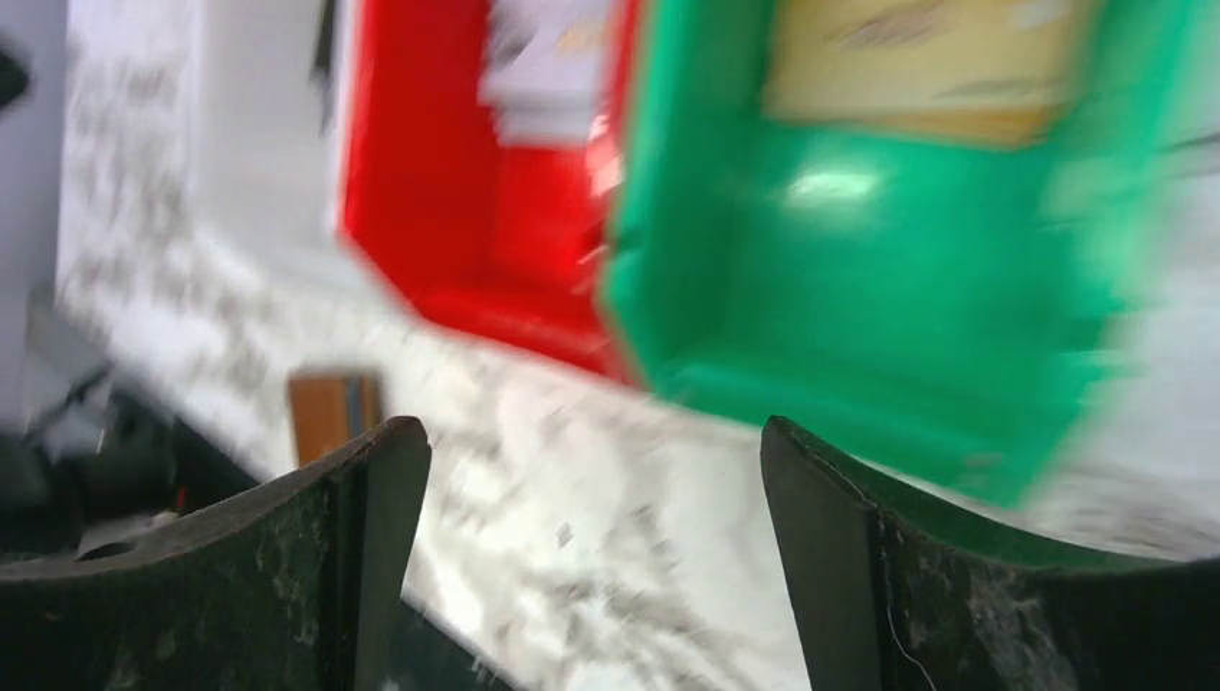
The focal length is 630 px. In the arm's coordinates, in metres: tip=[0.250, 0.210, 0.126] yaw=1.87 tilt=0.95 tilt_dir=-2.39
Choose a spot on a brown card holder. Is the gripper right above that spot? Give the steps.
Brown card holder: at (333, 396)
Going straight down, the gripper lands at: (707, 396)
Offset right in the picture ≈ -0.235 m
Offset up in the picture ≈ -0.016 m
Picture right, in the arm's axes = (cos(yaw), sin(yaw)) = (cos(1.87), sin(1.87)) = (-0.295, 0.956)
Picture up, in the arm's axes = (-sin(yaw), cos(yaw)) = (-0.956, -0.295)
Move = offset right × picture right + offset up × picture up = -0.235 × (-0.295, 0.956) + (-0.016) × (-0.956, -0.295) = (0.085, -0.220) m
Goal = tip + move = (0.250, 0.210) + (0.085, -0.220) = (0.335, -0.010) m
Distance to move = √(0.085² + (-0.220)²) = 0.236 m
Lined up (within 0.02 m)? 0.236 ≥ 0.02, so no
